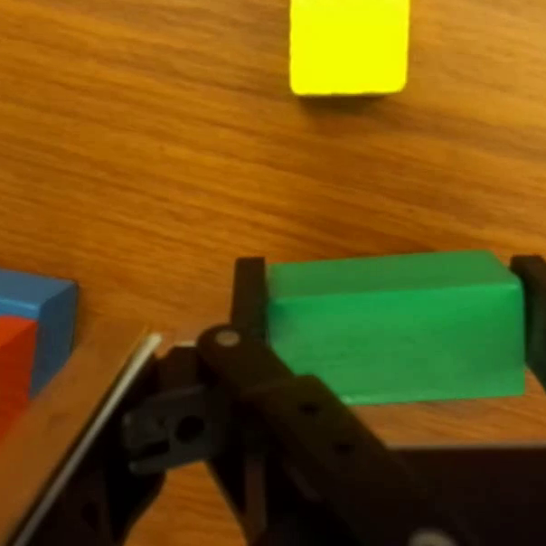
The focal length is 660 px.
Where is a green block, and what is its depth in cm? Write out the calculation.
Pixel: (397, 325)
Edge pixels: (392, 256), (400, 401)
Apparent size = √((400 - 392)² + (401 - 256)²) = 145 px
Physical size ≈ 3.8 cm
Depth = focal length × physical size / apparent size = 660 × 3.8 / 145 = 17.3 cm
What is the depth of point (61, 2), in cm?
20.3
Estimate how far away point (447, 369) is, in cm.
16.0
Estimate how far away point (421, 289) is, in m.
0.157
